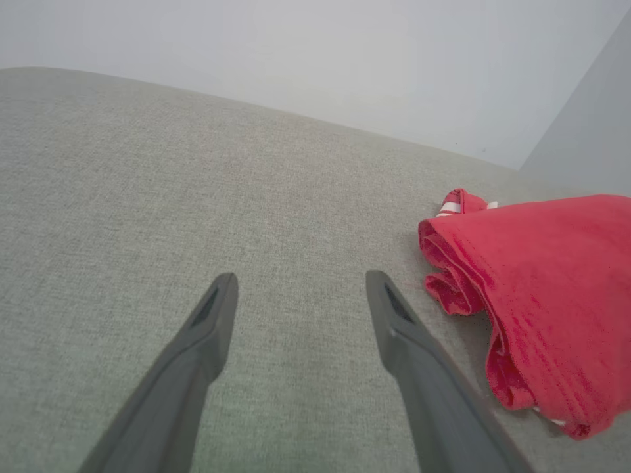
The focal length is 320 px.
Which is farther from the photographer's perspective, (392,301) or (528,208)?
(528,208)

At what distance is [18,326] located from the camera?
0.477ft

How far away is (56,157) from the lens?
232 mm

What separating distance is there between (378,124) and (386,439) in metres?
0.603

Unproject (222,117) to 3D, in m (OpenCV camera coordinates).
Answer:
(-0.103, -0.132, 0.343)

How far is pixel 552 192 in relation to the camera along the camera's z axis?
38.6cm

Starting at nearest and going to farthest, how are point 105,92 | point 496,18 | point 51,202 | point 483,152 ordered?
point 51,202
point 105,92
point 496,18
point 483,152

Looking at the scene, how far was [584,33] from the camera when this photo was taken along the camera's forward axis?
0.547m

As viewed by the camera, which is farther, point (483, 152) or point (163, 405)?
point (483, 152)

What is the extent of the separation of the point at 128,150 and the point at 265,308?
0.187 m

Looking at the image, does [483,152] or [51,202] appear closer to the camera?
[51,202]

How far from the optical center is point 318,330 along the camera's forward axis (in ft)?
0.590

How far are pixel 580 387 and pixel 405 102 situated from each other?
0.582 metres

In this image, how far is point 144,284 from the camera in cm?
17.5

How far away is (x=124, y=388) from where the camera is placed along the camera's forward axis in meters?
0.141

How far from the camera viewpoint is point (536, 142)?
26.82 inches

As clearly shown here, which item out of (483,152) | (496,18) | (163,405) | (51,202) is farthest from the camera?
(483,152)

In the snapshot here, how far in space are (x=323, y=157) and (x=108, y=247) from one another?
8.03 inches

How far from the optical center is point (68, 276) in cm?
16.8

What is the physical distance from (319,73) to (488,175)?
367mm

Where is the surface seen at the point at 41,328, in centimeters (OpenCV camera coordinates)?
(-13.3, 4.5, 14.8)

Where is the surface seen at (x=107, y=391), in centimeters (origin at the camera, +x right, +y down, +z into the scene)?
(-9.3, 6.9, 13.8)

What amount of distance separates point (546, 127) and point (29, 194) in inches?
33.43
